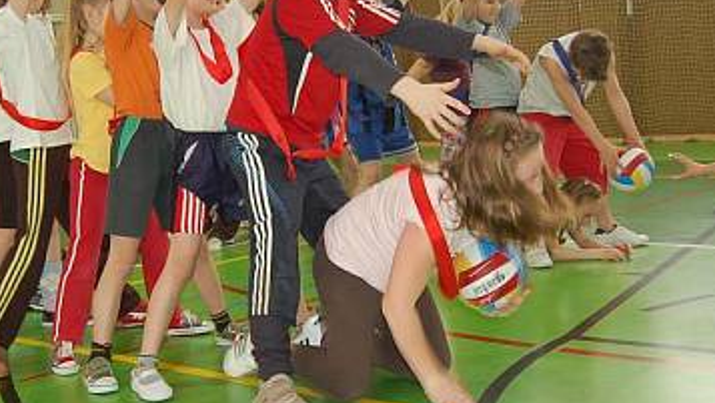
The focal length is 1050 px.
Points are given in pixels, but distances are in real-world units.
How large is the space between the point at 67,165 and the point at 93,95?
34 cm

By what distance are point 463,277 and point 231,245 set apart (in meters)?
3.90

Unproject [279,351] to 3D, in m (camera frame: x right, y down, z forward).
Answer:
(-0.25, 0.49, 3.40)

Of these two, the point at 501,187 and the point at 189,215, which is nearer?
the point at 501,187

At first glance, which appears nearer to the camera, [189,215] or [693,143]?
[189,215]

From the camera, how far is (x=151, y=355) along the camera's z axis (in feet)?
12.1

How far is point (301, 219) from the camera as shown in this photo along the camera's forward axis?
359 cm

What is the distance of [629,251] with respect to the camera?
18.1 feet

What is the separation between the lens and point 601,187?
591 centimetres

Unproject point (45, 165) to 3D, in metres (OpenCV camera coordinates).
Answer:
(-1.23, -0.14, 4.12)

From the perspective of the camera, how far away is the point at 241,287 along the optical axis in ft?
17.9

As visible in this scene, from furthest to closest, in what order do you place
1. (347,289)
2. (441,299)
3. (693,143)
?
(693,143)
(441,299)
(347,289)

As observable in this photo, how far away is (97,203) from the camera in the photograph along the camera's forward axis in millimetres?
4117

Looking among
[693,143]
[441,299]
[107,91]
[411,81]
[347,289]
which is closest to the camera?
[411,81]

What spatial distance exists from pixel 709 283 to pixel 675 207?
234 centimetres

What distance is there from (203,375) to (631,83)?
362 inches

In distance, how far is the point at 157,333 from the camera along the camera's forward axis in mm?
3729

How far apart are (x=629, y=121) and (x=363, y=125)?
1537 mm

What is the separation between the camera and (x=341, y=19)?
323 cm

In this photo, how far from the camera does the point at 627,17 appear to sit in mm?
12046

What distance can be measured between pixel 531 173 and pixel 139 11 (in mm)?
1671

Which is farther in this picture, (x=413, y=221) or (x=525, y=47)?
(x=525, y=47)

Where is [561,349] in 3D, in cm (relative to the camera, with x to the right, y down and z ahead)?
(75, 54, 388)
